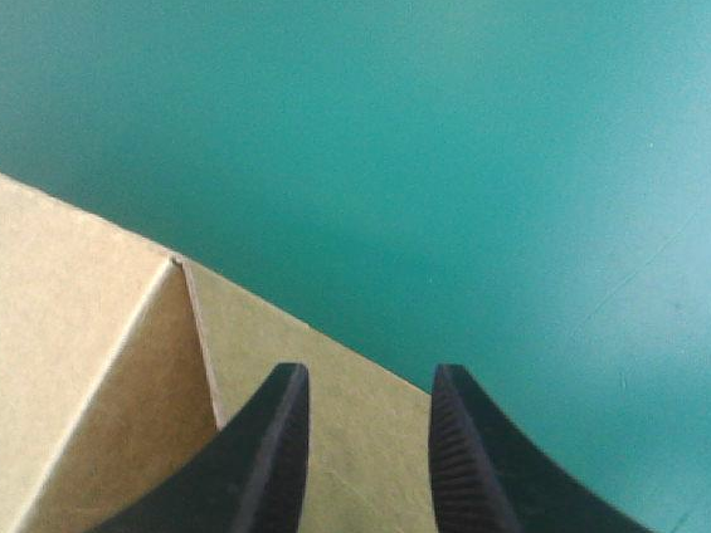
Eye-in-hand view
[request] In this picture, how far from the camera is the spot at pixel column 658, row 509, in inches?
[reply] about 9.4in
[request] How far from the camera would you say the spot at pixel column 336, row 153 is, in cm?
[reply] about 34.4cm
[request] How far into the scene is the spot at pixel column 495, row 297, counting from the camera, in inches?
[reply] about 11.2in
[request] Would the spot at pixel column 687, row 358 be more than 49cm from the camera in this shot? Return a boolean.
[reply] false
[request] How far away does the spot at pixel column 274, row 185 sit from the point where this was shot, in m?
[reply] about 0.363m
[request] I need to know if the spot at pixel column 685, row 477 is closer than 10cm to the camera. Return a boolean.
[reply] false
